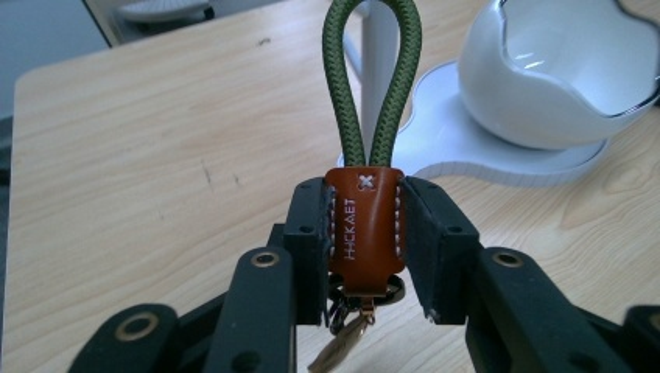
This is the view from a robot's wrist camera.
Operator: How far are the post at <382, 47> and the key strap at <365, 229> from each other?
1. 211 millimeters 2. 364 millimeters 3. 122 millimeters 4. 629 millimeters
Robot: 3.
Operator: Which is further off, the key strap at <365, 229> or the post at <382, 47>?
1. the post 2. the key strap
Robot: 1.
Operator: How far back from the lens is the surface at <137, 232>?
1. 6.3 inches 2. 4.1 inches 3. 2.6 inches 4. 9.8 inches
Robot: 4.
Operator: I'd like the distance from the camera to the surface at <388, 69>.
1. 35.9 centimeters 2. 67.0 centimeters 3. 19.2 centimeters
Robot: 3.
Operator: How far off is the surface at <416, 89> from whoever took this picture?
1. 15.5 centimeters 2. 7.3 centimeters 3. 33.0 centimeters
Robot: 3.
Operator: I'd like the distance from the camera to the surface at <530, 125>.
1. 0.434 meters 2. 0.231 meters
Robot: 2.
